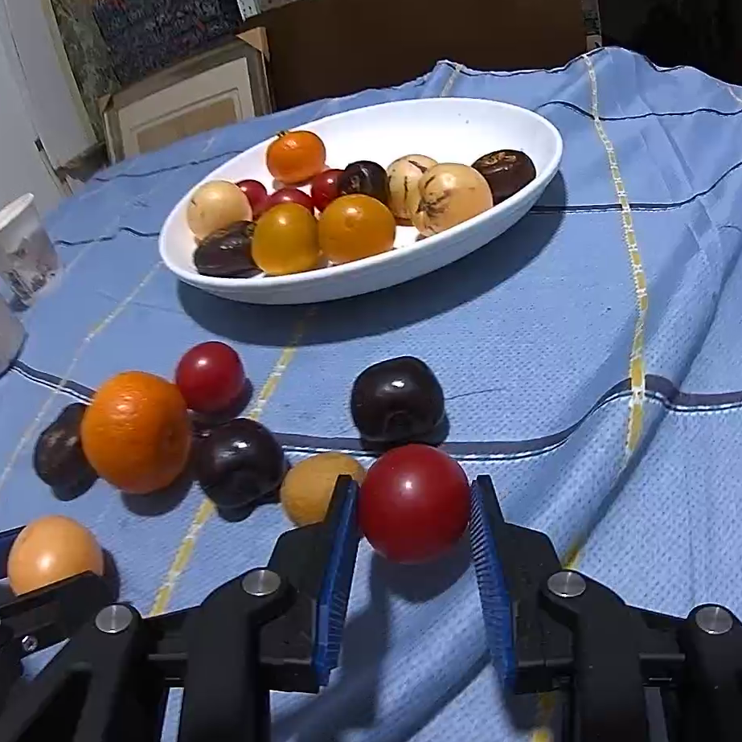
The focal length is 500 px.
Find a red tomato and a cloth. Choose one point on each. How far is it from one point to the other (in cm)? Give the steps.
Red tomato: at (414, 498), depth ≈ 11.5 cm
Cloth: at (714, 374), depth ≈ 16.4 cm
Difference across the image ≈ 11.7 cm
Depth difference = 16.4 - 11.5 = 4.9 cm
Straight-line distance = √(difference across the image² + depth difference²) = √(11.7² + 4.9²) = 12.7 cm
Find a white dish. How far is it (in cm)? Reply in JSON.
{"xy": [441, 127], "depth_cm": 35.3}
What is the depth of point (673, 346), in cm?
15.4
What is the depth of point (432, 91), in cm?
45.4
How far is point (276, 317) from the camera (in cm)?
24.5
